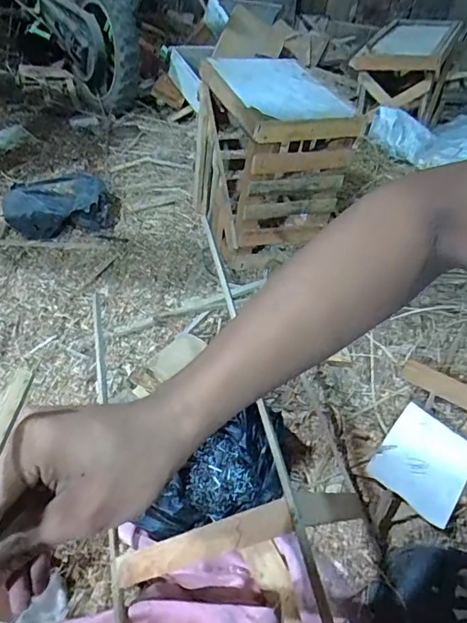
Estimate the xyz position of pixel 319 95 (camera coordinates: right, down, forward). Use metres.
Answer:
(0.155, -0.391, 0.859)

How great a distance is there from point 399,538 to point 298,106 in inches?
26.45

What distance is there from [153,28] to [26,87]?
48.1 cm

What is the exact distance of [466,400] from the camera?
68.3cm

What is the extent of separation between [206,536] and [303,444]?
0.783 feet

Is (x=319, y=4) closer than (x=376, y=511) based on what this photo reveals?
No

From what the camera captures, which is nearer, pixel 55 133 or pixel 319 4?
pixel 55 133

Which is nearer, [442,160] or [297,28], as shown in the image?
[442,160]

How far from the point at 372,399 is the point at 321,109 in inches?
19.19

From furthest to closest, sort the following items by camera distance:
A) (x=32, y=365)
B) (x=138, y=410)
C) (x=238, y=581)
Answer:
(x=32, y=365), (x=238, y=581), (x=138, y=410)

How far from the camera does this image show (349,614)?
494 mm

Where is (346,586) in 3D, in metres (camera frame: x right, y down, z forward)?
(0.123, 0.298, 0.516)

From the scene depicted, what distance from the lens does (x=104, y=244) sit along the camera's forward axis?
93.7 centimetres

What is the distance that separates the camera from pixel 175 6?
197.4 cm

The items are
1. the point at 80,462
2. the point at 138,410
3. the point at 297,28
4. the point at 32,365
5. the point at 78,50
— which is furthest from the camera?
the point at 297,28

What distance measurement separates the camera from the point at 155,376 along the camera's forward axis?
0.597 m

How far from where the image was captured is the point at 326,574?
521mm

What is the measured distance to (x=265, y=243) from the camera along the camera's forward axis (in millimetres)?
905

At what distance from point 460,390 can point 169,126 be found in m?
1.153

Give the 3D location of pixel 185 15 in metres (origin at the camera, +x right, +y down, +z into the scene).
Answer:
(-0.197, -1.218, 1.955)

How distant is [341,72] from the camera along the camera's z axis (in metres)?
1.668

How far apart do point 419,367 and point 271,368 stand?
1.530 feet

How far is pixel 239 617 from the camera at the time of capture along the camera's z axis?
46.5cm
